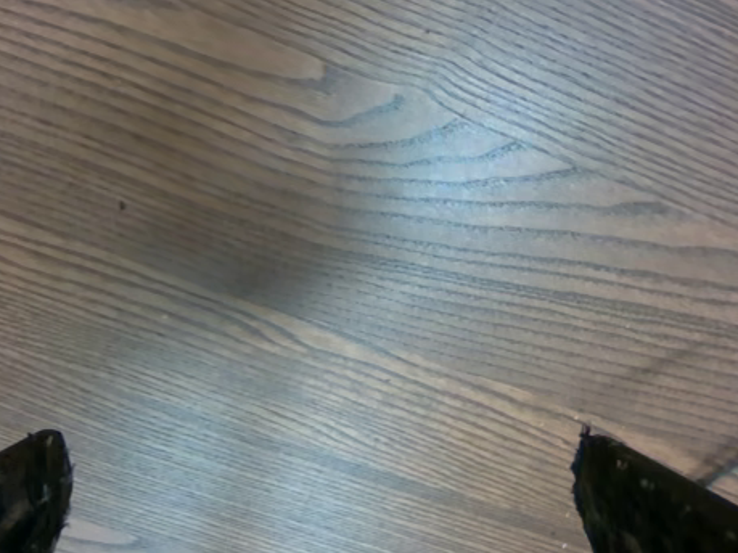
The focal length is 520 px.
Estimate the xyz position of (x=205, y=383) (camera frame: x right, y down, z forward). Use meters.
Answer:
(-0.088, 0.057, 0.274)

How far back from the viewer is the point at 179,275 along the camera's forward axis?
25.6 cm

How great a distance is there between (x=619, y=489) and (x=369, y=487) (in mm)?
238

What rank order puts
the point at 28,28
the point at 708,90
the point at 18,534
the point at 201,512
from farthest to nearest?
1. the point at 201,512
2. the point at 708,90
3. the point at 28,28
4. the point at 18,534

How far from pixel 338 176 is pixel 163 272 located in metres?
0.100

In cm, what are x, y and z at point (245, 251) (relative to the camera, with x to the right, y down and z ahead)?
(-6.2, -1.2, 25.7)

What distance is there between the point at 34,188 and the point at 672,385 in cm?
35.1

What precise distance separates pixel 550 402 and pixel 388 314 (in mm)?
107

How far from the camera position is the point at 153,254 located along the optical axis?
252 mm

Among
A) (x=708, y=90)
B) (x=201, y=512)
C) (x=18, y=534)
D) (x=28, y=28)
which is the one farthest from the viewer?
(x=201, y=512)

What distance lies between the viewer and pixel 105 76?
228 millimetres

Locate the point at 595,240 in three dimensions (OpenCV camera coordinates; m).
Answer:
(0.115, -0.019, 0.276)

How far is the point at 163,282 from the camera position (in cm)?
25.6

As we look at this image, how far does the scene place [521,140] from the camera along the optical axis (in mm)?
258

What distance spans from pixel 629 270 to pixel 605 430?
94 mm

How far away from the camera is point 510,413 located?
0.980 feet

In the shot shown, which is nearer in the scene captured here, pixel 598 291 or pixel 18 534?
pixel 18 534

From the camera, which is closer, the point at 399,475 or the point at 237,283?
the point at 237,283

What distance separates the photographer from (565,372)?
29.5cm

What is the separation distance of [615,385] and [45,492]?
29.0 centimetres

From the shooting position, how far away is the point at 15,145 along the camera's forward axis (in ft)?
0.758

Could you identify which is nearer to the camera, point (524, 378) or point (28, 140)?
point (28, 140)

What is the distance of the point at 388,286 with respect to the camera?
0.270 m
